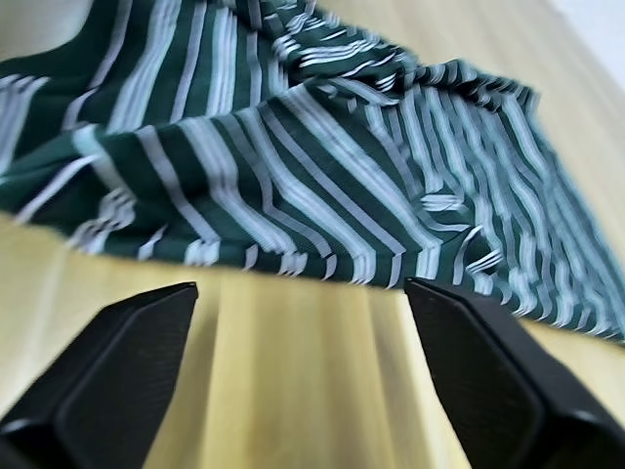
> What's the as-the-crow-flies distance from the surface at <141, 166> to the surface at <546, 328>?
23.3 centimetres
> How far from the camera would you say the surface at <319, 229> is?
14.9 centimetres
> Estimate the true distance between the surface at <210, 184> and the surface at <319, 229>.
5.5 centimetres
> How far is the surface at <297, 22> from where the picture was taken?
21.2 centimetres
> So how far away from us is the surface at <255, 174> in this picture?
14.2 centimetres
